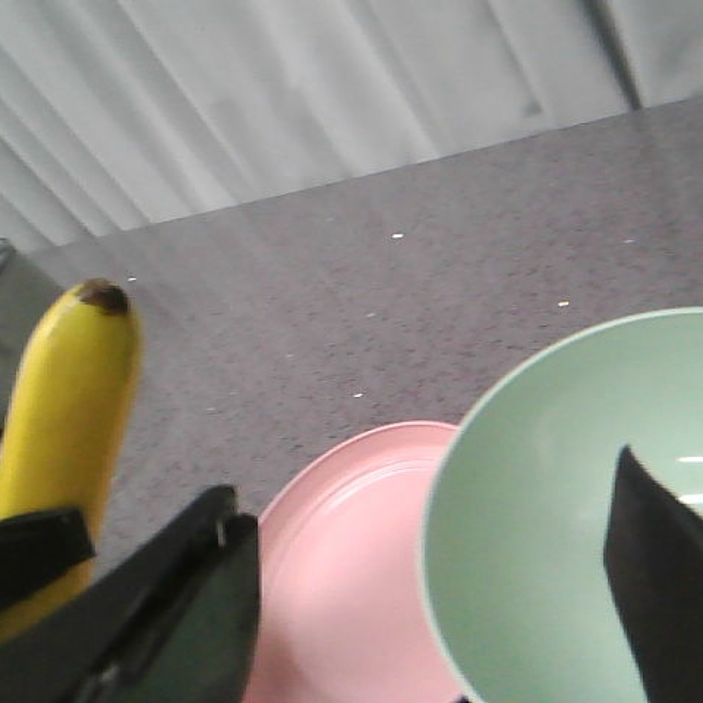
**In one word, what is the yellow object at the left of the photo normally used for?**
Eating

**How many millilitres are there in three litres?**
There are 3,000 millilitres in three litres.

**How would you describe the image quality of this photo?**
Slightly soft and grainy

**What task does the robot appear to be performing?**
The gripper appears to be moving a banana near the dishes.

**Q: how far are the fingertips from the bowl located at (x=595, y=498)? I need it in cm. Number only.**
26.9

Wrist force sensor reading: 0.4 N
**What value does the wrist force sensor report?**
The wrist force sensor reports 0.4 N.

